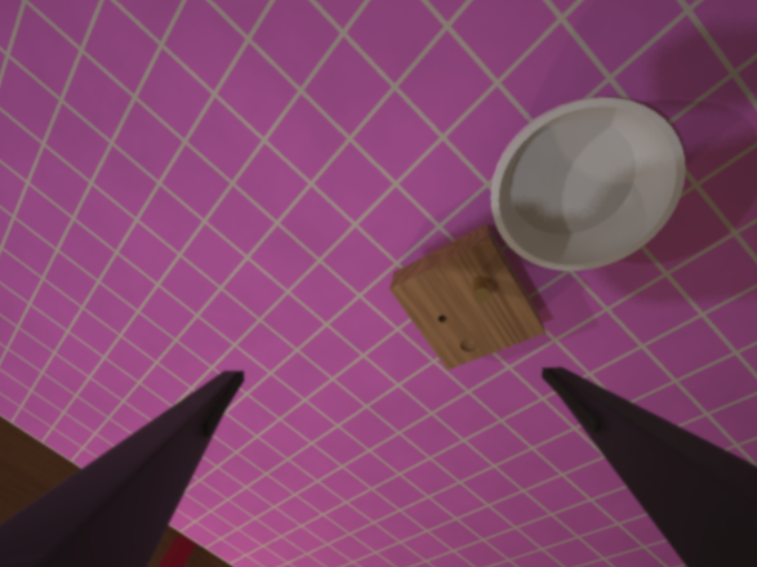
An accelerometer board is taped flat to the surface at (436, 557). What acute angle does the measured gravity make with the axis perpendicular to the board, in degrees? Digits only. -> 0
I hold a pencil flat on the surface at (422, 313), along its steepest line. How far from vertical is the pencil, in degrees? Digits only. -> 90
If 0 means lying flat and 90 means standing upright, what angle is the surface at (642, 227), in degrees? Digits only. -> 81
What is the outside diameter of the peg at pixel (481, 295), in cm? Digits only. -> 1
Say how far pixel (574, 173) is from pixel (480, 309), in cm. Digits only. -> 11
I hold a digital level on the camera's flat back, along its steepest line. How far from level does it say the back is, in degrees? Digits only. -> 31
